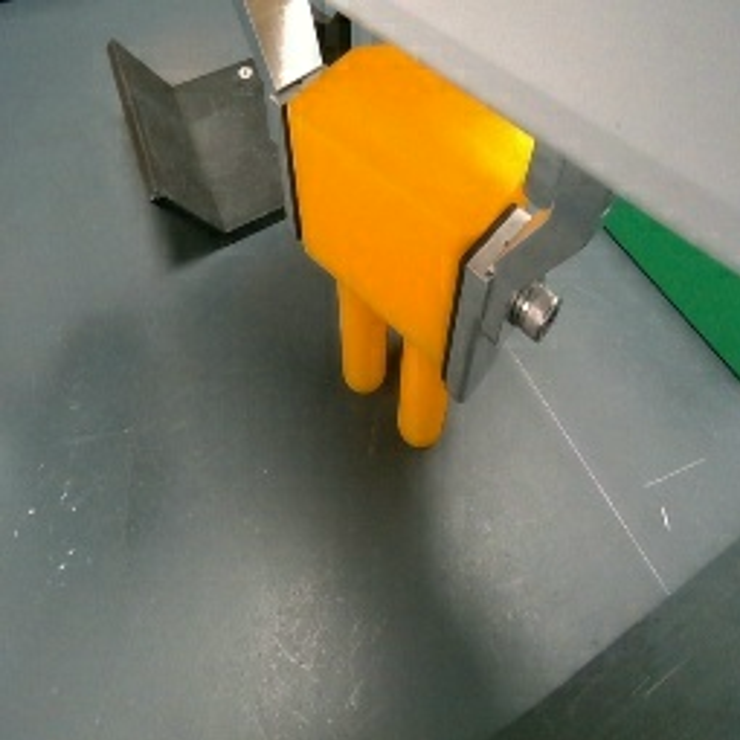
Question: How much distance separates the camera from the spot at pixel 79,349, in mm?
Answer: It's 214 millimeters away.

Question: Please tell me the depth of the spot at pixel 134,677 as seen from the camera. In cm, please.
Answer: I'd estimate 15.4 centimeters.

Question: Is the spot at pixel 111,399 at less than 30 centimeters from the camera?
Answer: yes

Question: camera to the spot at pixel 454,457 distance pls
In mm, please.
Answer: Its depth is about 189 millimeters.

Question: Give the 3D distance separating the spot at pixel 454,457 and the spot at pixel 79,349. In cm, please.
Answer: Best guess: 17.9 centimeters.

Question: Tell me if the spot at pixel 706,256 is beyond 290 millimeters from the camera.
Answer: no

